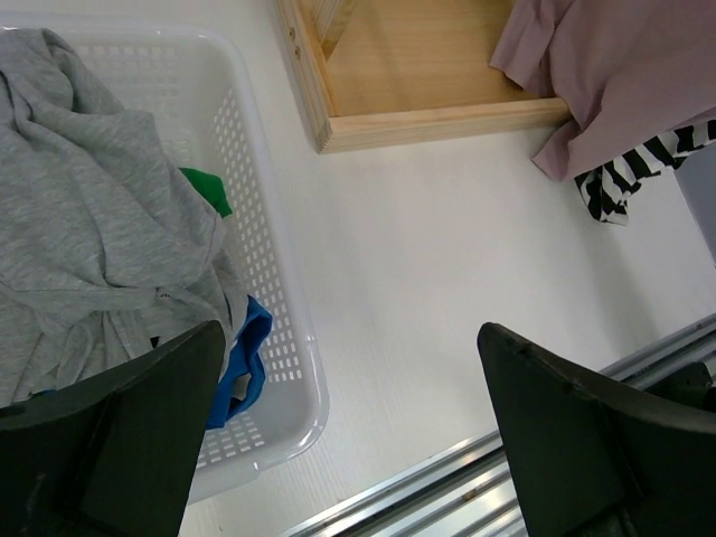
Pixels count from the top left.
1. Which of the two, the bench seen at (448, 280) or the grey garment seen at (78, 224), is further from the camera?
The bench
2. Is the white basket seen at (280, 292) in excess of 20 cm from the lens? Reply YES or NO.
YES
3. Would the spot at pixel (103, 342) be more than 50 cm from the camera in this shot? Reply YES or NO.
NO
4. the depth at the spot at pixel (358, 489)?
About 41.7 cm
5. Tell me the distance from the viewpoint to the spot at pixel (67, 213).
About 23.4 cm
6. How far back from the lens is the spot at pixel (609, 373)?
About 56.0 cm
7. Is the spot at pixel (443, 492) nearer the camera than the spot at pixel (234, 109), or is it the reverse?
The spot at pixel (234, 109)
